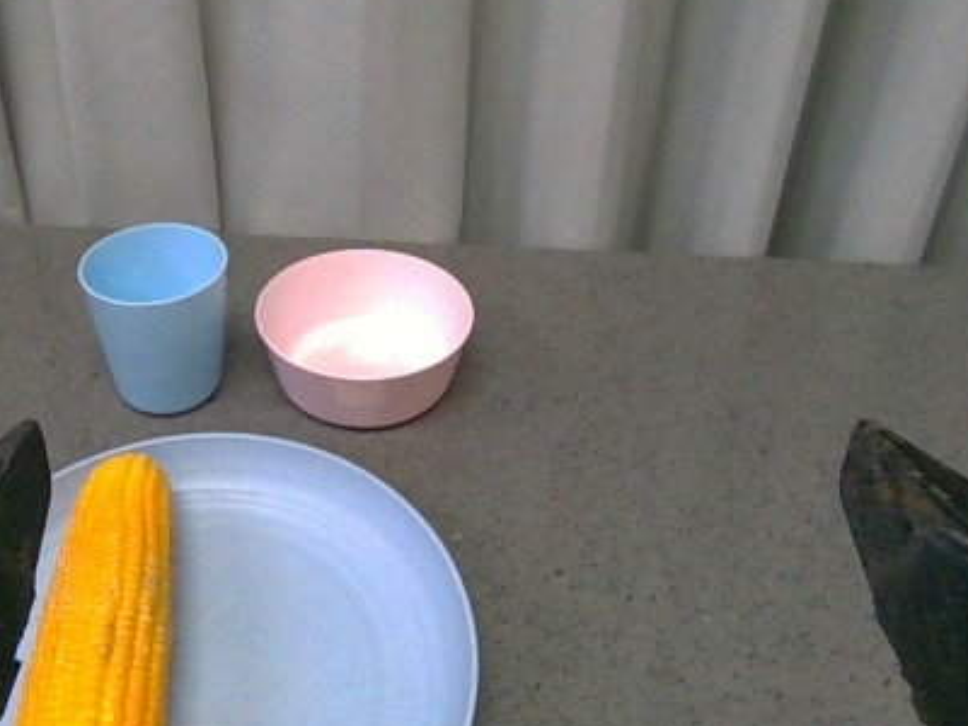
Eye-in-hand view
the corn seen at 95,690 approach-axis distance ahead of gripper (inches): 5.0
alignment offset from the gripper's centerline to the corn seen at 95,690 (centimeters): 9.4 to the left / 23.0 down
